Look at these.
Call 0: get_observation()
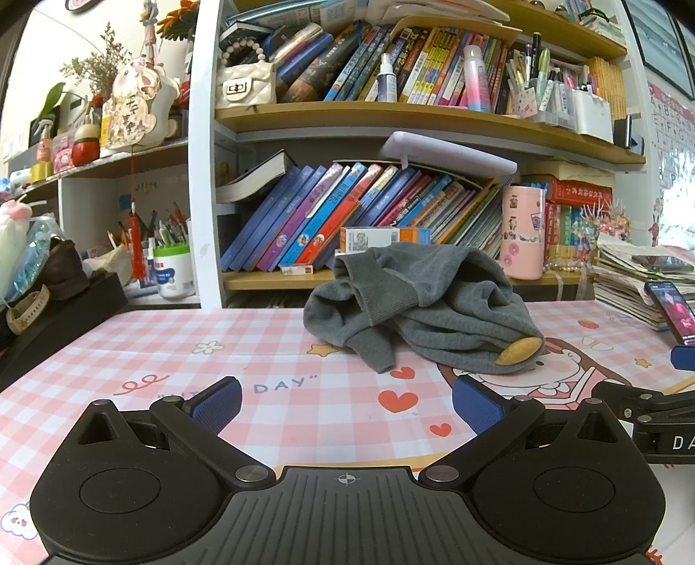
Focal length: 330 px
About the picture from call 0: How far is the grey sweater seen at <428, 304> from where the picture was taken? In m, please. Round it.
Roughly 0.31 metres.
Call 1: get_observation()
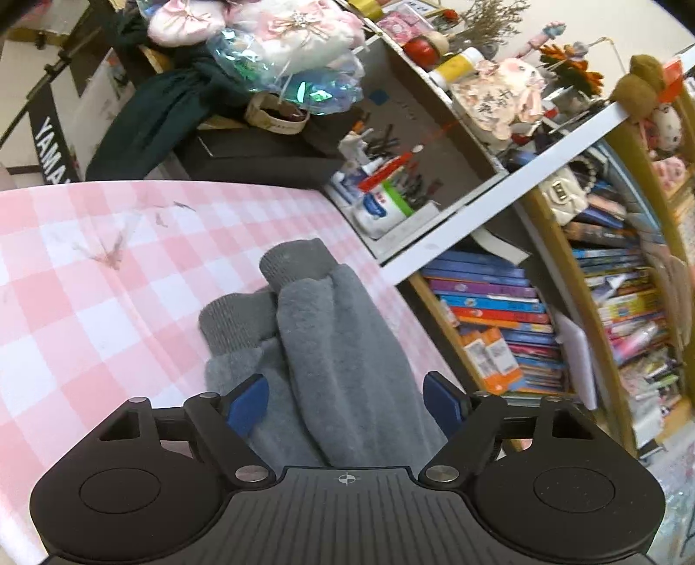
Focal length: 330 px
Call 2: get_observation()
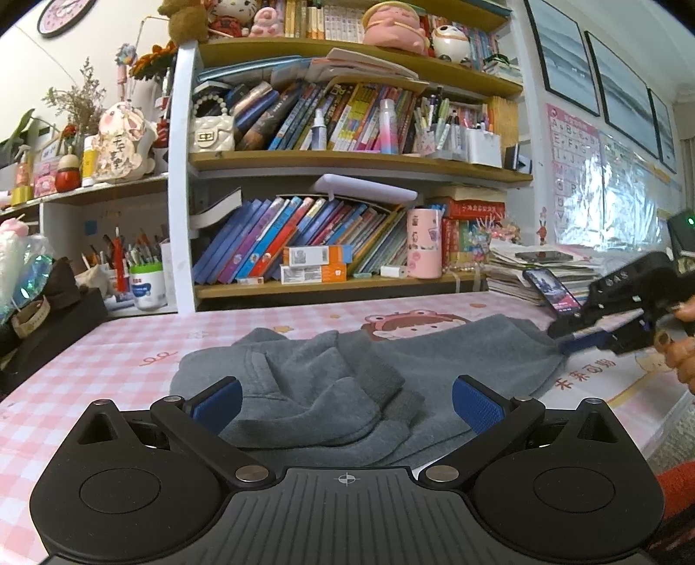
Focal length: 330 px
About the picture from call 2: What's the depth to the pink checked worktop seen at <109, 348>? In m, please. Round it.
Roughly 0.40 metres.
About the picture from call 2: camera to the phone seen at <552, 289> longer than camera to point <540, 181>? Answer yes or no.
No.
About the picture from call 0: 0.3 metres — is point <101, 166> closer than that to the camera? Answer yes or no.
No.
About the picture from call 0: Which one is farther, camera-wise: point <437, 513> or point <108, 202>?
Point <108, 202>.
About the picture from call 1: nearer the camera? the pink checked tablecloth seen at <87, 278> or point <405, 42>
The pink checked tablecloth seen at <87, 278>.
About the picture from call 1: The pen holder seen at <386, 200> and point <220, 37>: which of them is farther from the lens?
The pen holder seen at <386, 200>.
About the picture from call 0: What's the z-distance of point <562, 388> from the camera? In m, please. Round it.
Roughly 0.25 metres.
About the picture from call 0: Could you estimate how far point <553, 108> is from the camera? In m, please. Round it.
Roughly 0.42 metres.
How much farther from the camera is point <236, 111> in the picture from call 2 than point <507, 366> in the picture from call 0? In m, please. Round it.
0.32 metres.
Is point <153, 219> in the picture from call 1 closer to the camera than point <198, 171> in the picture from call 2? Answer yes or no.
Yes.
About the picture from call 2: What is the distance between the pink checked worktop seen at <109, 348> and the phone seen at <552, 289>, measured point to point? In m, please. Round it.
Roughly 0.80 metres.
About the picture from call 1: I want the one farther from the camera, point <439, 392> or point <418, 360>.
Point <418, 360>.
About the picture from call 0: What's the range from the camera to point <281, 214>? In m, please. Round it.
Roughly 0.55 metres.
